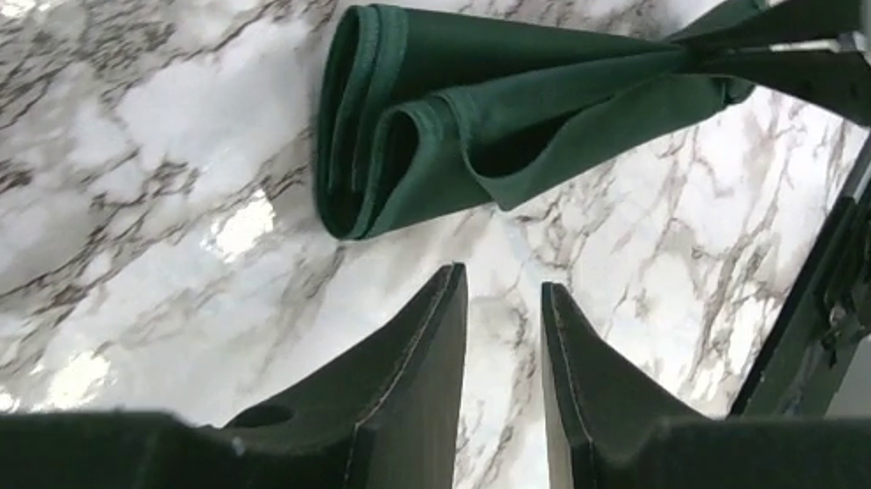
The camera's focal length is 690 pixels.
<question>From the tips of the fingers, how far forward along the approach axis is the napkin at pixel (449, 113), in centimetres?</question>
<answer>I'd say 8.1 cm.</answer>
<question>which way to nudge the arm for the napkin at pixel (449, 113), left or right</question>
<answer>Left, that's it.</answer>
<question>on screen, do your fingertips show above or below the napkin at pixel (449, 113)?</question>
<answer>In the camera image, the fingertips are below the napkin at pixel (449, 113).</answer>
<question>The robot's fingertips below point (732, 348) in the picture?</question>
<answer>No.</answer>
